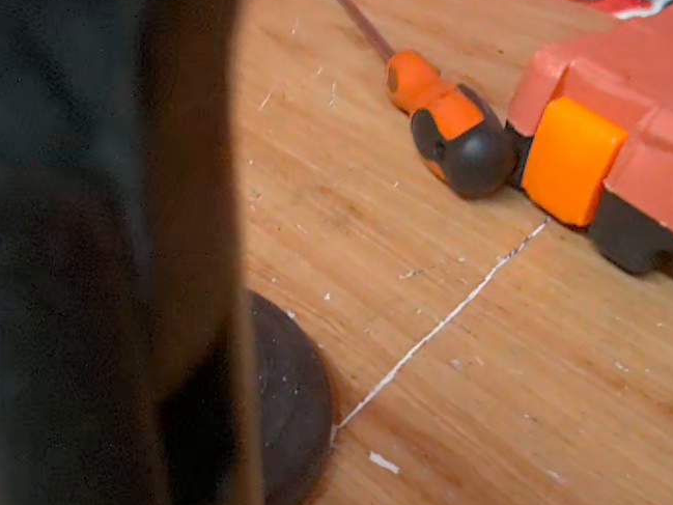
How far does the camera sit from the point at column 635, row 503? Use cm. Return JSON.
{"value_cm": 23.5}
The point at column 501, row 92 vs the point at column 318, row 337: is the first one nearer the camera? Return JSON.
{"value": false}
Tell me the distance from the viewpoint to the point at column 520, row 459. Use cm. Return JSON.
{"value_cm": 24.2}
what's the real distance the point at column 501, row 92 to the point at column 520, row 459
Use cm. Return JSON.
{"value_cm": 24.5}
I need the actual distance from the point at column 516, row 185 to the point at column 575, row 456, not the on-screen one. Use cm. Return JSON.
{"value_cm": 14.6}
